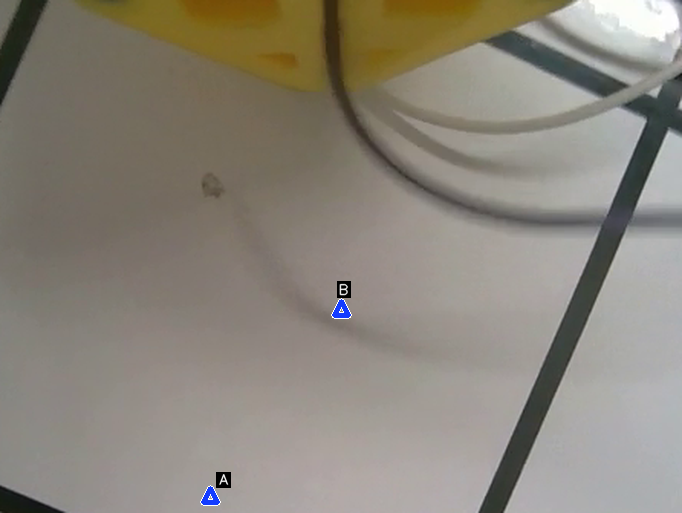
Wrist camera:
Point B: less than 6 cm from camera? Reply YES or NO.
NO.
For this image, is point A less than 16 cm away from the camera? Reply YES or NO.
YES.
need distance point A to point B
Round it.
4 cm.
